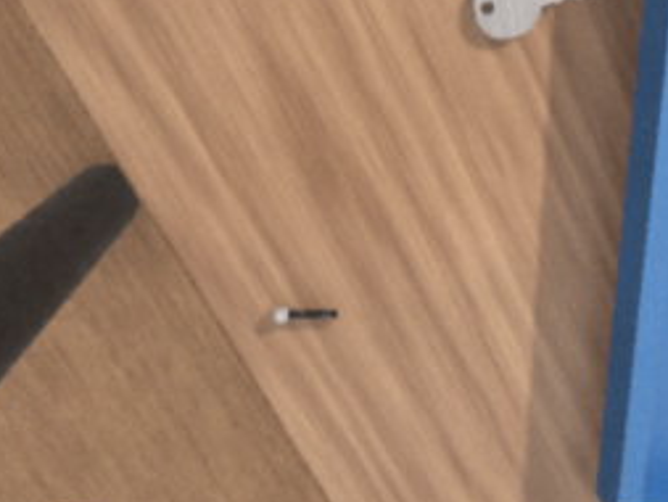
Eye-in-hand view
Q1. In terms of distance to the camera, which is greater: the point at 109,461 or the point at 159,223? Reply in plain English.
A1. Of the point at 109,461 and the point at 159,223, the more remote from the camera is the point at 109,461.

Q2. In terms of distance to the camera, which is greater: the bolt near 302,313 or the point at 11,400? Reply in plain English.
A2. Of the bolt near 302,313 and the point at 11,400, the more remote from the camera is the point at 11,400.

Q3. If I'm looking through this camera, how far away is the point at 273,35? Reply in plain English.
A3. Judging by eye, the point at 273,35 is 24.8 cm from the camera.

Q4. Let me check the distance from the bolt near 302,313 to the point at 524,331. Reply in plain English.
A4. The real-world distance between the bolt near 302,313 and the point at 524,331 is approximately 7.5 cm.

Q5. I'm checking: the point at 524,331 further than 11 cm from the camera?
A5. Yep.

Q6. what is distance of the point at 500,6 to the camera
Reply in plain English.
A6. Along the camera's viewing axis, the point at 500,6 is 24.3 cm out.

